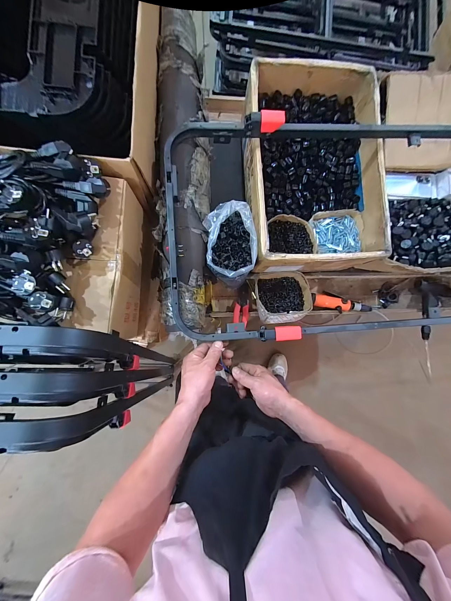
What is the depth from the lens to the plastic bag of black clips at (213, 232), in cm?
61.8
